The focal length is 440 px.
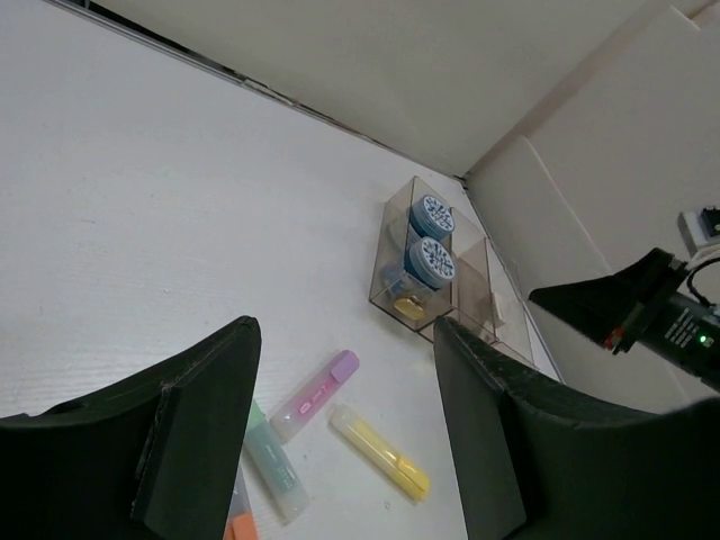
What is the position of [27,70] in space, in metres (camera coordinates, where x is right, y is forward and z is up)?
(-0.298, 0.387, 0.183)

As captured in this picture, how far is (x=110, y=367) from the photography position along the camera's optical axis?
29.9 centimetres

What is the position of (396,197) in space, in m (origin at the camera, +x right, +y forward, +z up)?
(0.051, 0.677, 0.121)

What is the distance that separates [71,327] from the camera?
29.7 cm

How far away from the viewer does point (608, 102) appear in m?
0.804

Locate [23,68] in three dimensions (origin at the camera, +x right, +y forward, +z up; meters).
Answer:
(-0.300, 0.385, 0.184)

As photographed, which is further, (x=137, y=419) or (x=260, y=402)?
(x=260, y=402)

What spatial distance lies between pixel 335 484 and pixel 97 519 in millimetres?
331

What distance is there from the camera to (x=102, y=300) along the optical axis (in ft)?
1.050

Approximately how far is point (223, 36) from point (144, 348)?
0.452m

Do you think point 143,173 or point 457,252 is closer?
point 143,173

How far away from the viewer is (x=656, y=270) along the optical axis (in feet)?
1.224

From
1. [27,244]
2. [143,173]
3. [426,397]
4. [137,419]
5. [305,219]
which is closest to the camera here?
[137,419]

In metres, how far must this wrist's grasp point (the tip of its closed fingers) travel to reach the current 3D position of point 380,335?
0.361

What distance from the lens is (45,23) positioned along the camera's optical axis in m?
0.433

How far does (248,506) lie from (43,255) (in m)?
0.228

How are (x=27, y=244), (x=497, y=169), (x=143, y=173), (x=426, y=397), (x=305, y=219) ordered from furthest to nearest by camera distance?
1. (x=497, y=169)
2. (x=305, y=219)
3. (x=426, y=397)
4. (x=143, y=173)
5. (x=27, y=244)

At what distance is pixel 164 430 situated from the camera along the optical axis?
7.9 cm

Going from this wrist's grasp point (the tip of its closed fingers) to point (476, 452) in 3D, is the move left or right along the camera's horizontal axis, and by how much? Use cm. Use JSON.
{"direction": "right", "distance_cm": 3.1}

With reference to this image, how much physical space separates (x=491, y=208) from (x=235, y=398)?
36.36 inches

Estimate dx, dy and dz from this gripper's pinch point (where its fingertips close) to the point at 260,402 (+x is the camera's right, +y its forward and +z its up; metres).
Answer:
(-0.078, 0.210, -0.087)

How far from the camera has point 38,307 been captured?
0.290m

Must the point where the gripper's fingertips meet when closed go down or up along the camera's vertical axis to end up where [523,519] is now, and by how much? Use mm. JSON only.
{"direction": "down", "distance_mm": 25}

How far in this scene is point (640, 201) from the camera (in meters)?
0.750

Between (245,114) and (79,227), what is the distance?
11.74 inches

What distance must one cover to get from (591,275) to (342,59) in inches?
22.43

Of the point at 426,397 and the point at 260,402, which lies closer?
the point at 260,402
